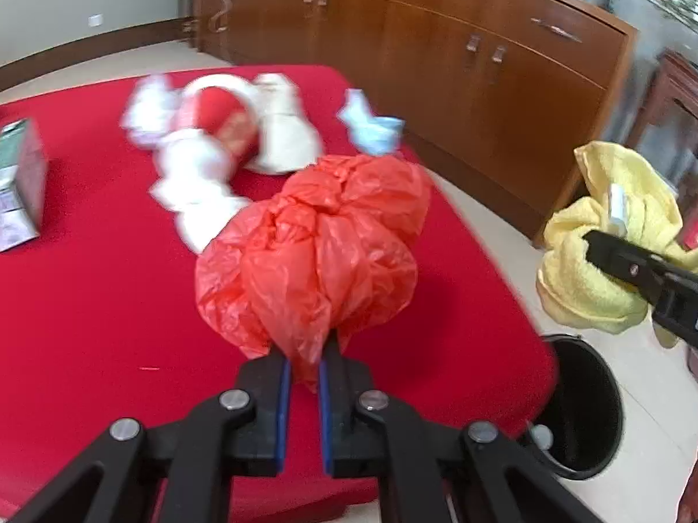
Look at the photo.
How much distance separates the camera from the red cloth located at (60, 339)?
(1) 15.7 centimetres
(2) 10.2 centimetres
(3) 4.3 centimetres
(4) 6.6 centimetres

(1) 15.7 centimetres

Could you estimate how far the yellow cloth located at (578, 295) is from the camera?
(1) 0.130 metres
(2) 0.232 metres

(1) 0.130 metres

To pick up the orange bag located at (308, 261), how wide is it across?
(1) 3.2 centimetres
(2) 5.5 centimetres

(2) 5.5 centimetres

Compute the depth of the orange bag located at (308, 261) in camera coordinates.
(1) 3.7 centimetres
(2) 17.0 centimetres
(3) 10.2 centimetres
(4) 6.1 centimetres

(3) 10.2 centimetres

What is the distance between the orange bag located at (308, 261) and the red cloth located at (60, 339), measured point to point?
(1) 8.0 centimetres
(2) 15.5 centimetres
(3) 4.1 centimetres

(2) 15.5 centimetres

